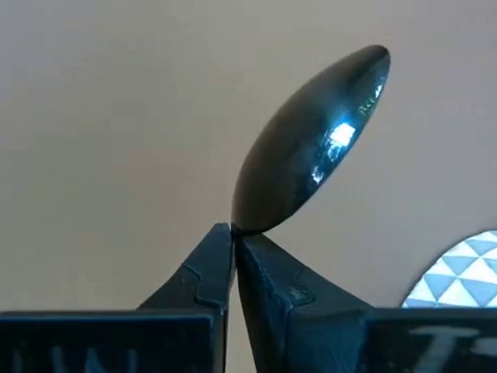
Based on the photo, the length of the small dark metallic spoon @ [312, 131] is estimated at 62mm.
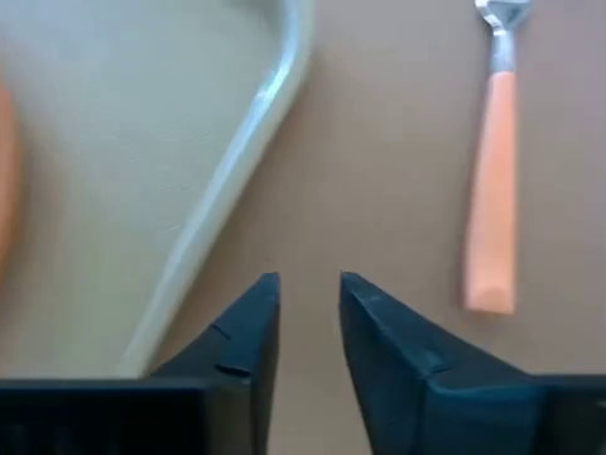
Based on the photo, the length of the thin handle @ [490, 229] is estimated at 113mm.
